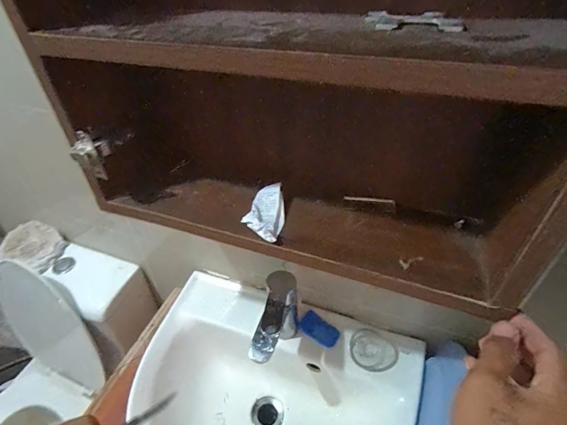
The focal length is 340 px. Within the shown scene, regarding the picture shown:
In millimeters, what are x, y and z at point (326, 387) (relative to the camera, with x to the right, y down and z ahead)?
(81, 336, 664)

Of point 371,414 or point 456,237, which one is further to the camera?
point 371,414

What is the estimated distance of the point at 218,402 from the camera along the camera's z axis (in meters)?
0.66

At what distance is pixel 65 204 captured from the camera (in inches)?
35.62

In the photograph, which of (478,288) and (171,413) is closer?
(478,288)

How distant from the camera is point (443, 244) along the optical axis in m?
0.39

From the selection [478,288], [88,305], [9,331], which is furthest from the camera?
[9,331]

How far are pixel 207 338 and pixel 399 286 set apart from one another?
1.545 ft

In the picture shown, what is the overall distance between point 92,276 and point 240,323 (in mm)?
386

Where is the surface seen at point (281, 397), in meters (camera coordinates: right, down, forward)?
(-0.006, 0.362, 0.671)

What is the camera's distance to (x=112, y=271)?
797 mm

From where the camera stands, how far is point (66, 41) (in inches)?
12.49

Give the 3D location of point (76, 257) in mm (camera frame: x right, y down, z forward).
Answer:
(-522, 114, 839)

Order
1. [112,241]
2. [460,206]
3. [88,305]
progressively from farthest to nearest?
[112,241] → [88,305] → [460,206]

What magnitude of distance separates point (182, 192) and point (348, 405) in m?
0.49

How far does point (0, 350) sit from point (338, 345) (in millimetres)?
1247

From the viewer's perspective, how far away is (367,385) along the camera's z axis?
0.63 metres

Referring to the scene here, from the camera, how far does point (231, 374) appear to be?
0.69 meters

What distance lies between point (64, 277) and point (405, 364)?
2.518 ft

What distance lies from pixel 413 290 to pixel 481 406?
0.356 ft

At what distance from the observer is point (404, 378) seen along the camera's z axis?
603 millimetres

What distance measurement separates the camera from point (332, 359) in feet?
2.02

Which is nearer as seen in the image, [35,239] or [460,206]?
[460,206]
